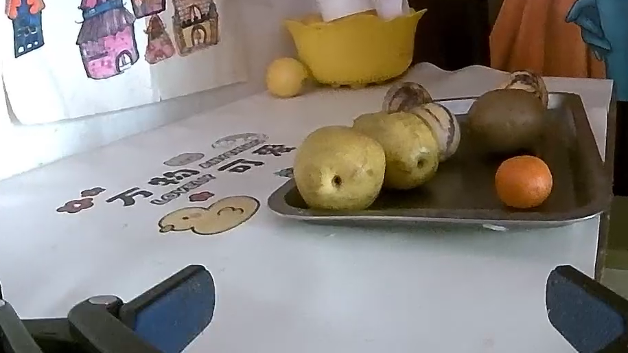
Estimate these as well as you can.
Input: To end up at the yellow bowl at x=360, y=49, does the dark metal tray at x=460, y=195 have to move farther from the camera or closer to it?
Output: farther
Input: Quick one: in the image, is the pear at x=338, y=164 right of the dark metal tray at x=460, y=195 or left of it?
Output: left
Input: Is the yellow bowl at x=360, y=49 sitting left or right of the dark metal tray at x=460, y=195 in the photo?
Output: left
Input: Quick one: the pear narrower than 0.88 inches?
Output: no
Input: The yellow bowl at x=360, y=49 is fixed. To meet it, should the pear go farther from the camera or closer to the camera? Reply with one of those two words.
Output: farther
